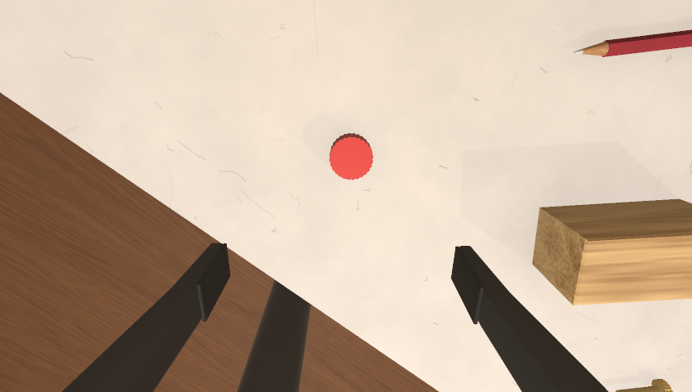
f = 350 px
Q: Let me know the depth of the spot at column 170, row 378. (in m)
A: 1.122 m
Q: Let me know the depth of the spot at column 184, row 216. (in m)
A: 0.238 m
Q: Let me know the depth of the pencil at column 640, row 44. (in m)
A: 0.195 m
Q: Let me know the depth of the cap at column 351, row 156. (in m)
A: 0.210 m
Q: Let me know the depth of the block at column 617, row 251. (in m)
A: 0.193 m
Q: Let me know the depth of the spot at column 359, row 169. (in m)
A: 0.213 m
